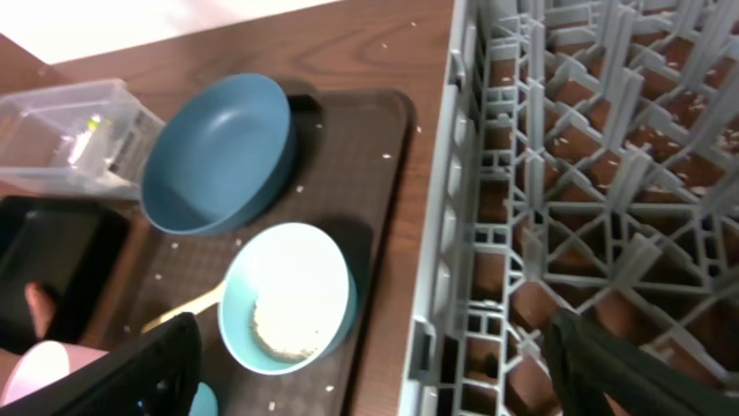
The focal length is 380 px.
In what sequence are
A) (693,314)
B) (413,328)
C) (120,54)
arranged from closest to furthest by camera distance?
1. (413,328)
2. (693,314)
3. (120,54)

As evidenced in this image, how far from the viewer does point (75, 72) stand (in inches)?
29.83

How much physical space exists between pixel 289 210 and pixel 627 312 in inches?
11.80

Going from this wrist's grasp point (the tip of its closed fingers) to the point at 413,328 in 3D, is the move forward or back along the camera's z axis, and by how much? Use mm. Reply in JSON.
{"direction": "forward", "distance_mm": 106}

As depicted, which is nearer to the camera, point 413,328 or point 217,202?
point 413,328

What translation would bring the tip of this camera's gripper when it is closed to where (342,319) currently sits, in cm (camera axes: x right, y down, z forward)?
(-1.8, 5.1, 18.9)

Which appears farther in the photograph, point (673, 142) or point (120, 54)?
point (120, 54)

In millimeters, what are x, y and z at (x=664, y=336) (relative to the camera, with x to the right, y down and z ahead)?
(178, 78, 221)

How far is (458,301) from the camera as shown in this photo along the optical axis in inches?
10.25

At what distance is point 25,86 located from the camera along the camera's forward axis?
808 millimetres

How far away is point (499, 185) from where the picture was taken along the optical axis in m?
0.314

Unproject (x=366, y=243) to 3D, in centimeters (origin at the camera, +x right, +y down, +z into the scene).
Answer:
(0.1, 3.4, 34.2)

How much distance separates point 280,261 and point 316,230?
58mm

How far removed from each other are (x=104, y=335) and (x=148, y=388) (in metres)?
0.437

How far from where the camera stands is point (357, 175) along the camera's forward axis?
377 mm

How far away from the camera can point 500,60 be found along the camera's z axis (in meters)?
0.362

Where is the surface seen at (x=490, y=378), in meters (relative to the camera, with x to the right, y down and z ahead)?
(0.087, 0.120, 0.261)

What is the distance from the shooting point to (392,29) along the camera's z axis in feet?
1.468

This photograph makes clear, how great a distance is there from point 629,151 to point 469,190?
107 mm

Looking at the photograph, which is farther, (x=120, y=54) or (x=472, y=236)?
(x=120, y=54)

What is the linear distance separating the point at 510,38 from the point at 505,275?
22.7 centimetres

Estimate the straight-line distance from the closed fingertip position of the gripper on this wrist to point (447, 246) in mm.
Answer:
153

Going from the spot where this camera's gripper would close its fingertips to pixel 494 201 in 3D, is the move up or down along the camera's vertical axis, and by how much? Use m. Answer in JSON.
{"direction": "up", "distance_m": 0.039}

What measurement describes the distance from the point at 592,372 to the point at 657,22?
1.158 ft

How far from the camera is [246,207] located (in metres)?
0.362

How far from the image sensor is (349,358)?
300mm

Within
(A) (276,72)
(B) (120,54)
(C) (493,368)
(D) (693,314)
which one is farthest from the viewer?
(B) (120,54)
